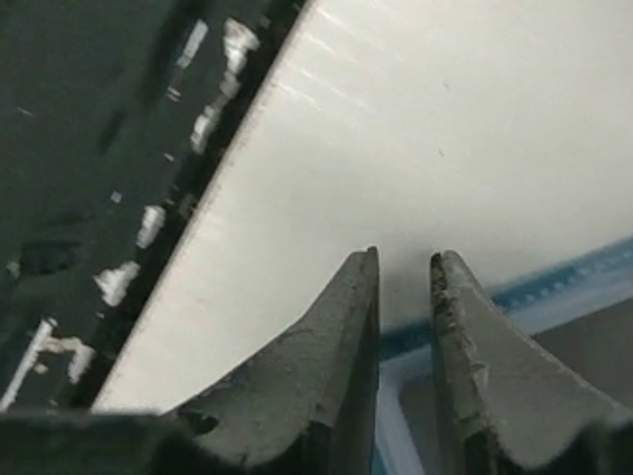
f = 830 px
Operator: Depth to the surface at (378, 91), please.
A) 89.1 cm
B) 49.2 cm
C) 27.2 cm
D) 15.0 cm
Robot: D)
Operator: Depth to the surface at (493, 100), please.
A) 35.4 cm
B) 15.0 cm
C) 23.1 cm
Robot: B)
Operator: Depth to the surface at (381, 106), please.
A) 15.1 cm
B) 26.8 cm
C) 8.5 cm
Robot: A)
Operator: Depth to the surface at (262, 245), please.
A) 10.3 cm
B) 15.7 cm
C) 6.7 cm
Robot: B)
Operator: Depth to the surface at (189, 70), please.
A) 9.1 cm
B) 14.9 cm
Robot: B)
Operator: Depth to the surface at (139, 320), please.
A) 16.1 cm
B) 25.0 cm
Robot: A)
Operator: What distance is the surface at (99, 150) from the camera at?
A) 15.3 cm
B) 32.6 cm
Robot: A)
